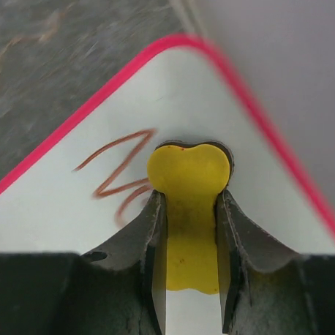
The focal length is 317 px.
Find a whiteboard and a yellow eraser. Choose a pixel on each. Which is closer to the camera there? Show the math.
Whiteboard: pixel (50, 211), depth ~ 17.7 cm
Yellow eraser: pixel (189, 171), depth ~ 13.4 cm
Depths: 13.4 < 17.7
Closer to the camera: yellow eraser
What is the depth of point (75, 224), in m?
0.175
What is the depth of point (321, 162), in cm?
33.6
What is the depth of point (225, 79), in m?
0.139
